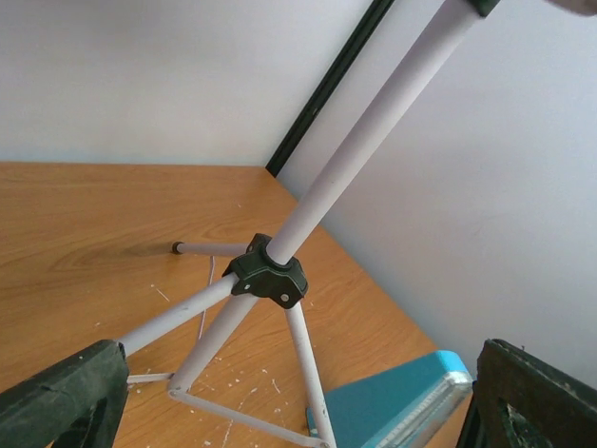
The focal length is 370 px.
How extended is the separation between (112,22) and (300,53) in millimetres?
394

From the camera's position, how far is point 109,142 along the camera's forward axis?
61.2 cm

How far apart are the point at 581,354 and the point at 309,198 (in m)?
0.734

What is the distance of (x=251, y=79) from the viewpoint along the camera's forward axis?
733 millimetres

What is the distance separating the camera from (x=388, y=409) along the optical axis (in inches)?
15.37

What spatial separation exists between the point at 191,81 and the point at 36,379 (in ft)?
2.112

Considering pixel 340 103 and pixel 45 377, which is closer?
pixel 45 377

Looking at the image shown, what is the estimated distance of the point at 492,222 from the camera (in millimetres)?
746

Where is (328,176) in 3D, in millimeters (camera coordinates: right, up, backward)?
(18, 29, -230)

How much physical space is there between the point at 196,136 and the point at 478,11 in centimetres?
63.4

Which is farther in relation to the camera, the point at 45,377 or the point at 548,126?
the point at 548,126

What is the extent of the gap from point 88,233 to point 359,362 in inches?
17.89

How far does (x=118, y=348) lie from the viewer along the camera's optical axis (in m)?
0.091

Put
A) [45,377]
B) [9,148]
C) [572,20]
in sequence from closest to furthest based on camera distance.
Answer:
[45,377], [9,148], [572,20]

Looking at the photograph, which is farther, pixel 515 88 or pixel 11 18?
pixel 515 88

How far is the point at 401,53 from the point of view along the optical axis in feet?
2.668

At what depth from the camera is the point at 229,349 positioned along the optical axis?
0.483 meters

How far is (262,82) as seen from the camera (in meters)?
0.758

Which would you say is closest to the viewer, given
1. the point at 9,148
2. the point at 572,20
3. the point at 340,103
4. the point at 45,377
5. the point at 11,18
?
the point at 45,377

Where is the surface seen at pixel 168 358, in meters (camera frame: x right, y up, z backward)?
(-0.150, -0.155, -0.426)

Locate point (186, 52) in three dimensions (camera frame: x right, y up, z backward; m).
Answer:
(-0.178, 0.273, -0.590)

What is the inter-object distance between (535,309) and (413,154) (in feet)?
1.296

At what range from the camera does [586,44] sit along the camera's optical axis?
25.20 inches
